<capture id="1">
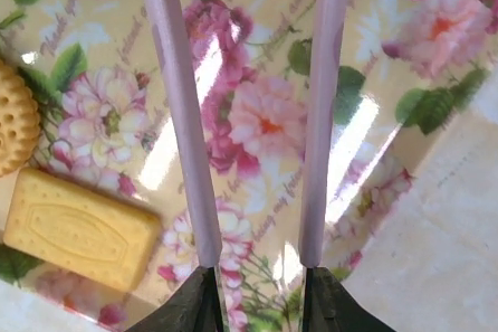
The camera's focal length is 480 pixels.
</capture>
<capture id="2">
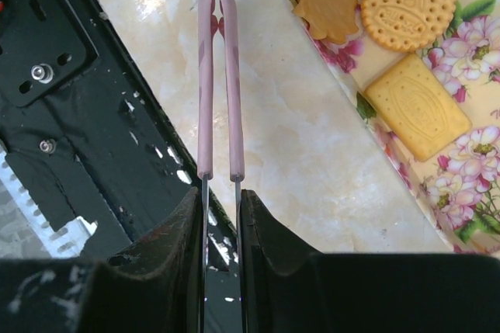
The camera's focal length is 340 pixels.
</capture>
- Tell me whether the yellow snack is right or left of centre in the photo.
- Right
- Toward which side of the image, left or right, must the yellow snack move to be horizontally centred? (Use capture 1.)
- Right
